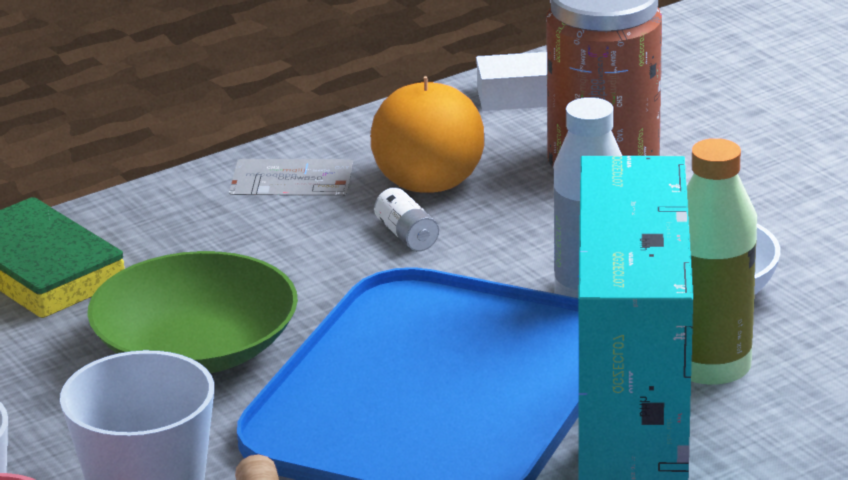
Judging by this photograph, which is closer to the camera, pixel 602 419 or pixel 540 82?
pixel 602 419

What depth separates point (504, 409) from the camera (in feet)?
5.397

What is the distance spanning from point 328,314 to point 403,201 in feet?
0.444

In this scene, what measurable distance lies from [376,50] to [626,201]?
8.323ft

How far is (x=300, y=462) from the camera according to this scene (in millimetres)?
1601

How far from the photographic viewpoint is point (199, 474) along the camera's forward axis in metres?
1.540

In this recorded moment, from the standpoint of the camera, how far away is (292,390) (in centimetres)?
167.1

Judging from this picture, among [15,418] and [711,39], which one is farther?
[711,39]

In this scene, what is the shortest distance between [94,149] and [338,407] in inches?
83.90

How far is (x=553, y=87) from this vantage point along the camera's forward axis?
1878 mm

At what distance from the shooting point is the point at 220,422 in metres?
1.647

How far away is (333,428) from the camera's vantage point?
163.2 cm

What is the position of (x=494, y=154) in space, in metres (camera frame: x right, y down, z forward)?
(0.052, -0.063, 1.945)

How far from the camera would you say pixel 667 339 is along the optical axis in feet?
4.550

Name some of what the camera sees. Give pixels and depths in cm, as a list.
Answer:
- sponge (51, 258): 178.2 cm
- tray (423, 384): 167.2 cm

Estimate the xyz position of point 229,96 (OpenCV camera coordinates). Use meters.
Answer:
(-0.286, -0.211, 3.862)

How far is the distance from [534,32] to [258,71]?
1.414 ft
